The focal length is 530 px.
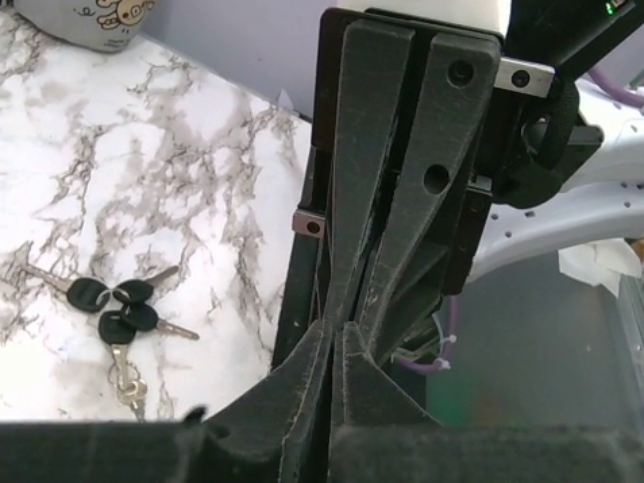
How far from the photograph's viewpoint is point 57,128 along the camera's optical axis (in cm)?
48.4

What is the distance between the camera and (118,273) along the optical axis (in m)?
0.435

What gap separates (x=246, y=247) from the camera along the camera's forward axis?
512 mm

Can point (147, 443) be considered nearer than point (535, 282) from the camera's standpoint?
Yes

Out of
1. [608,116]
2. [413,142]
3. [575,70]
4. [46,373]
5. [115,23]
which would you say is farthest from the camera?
[115,23]

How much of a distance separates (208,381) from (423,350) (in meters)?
0.227

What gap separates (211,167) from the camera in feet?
1.792

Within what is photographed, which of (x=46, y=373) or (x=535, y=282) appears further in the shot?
(x=535, y=282)

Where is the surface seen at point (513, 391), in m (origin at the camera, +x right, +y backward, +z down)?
(0.216, -0.575, 0.170)

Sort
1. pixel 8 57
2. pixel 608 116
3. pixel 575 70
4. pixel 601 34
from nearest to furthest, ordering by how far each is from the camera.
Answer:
pixel 601 34 → pixel 575 70 → pixel 608 116 → pixel 8 57

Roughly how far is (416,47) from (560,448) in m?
0.157

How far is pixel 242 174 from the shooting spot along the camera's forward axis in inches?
22.16

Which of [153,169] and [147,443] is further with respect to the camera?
[153,169]

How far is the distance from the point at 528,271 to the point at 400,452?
0.746 metres

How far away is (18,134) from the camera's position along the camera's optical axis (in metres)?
0.462

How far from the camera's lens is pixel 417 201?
0.166 meters

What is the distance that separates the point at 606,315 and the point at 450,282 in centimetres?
67.4

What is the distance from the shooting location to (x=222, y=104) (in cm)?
60.9

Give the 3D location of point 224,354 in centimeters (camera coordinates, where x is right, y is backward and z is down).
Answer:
(-8.0, -43.9, 9.3)

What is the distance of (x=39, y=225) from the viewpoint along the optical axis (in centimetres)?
42.6

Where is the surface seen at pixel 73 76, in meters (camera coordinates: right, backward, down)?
(-0.237, -0.527, -0.158)

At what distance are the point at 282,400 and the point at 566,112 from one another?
0.251 meters

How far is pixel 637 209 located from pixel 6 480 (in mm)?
473
